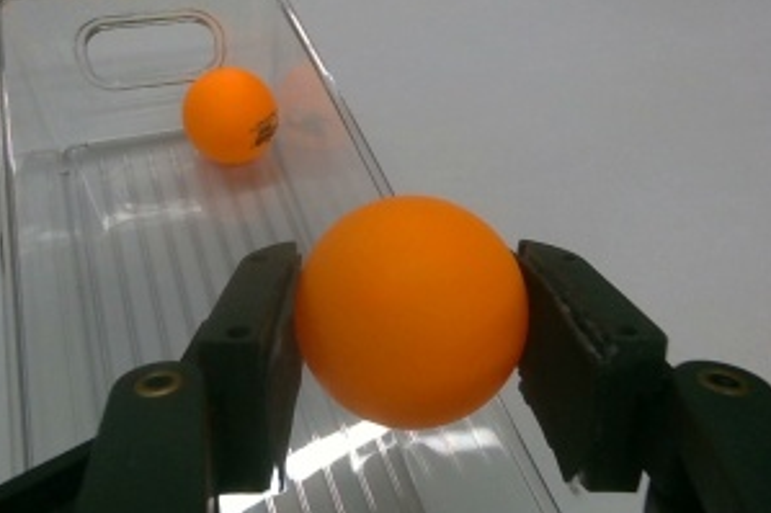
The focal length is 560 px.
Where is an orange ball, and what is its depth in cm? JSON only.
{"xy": [406, 313], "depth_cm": 7.1}
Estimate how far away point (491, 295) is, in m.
0.07
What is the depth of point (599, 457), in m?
0.07
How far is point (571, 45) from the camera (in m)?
0.35
